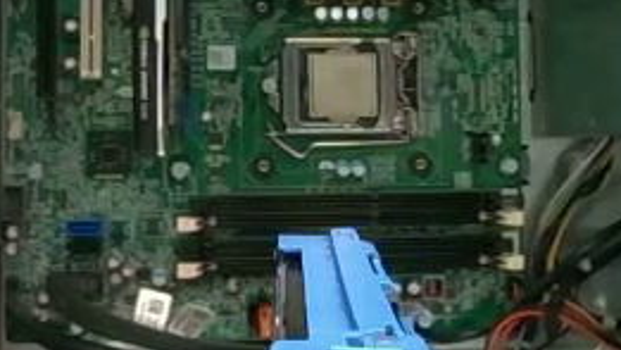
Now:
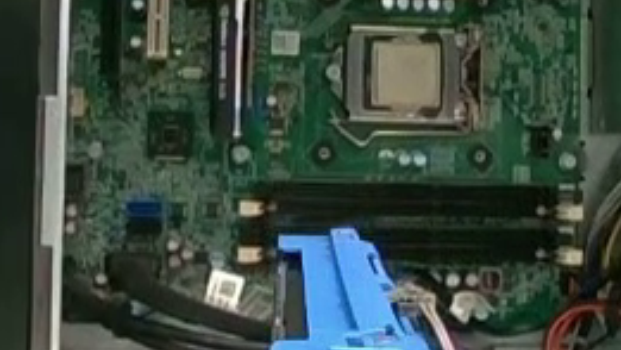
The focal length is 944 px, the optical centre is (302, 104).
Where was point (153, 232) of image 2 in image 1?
[95, 250]
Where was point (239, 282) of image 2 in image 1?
[167, 300]
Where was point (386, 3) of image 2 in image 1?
[320, 15]
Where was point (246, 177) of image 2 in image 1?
[186, 192]
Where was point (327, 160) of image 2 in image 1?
[266, 173]
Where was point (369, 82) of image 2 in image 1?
[306, 93]
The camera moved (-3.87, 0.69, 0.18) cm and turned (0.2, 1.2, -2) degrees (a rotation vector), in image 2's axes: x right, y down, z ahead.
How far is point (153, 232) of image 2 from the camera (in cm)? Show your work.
Same point in image 1: (95, 250)
Lens distortion: small
Corrected for the turn = (95, 250) rotated by (-0.2, -1.2, 2) degrees = (69, 246)
Shift in x = 69 - 153 = -84 px
Pixels from centre = 69 - 302 = -233 px
Depth = (focal length * move right - pixels from centre * move ahead) / shift = (944 * (-3.87) - (-233) * 0.18) / (-84) = (-3653.28 - (-41.94)) / (-84) = -3611.34 / (-84) = 43.0 cm
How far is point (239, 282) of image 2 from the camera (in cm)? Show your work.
Same point in image 1: (167, 300)
Lens distortion: small
Corrected for the turn = (167, 300) rotated by (-0.2, -1.2, 2) degrees = (140, 299)
Shift in x = 140 - 239 = -99 px
Pixels from centre = 140 - 302 = -162 px
Depth = (focal length * move right - pixels from centre * move ahead) / shift = (944 * (-3.87) - (-162) * 0.18) / (-99) = (-3653.28 - (-29.16)) / (-99) = -3624.12 / (-99) = 36.6 cm
